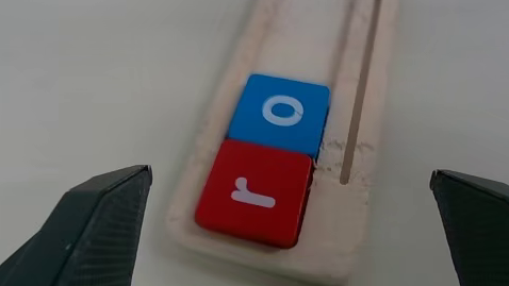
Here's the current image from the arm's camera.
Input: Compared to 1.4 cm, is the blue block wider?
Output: Yes
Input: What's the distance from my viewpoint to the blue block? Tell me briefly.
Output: I'd say 15.1 cm.
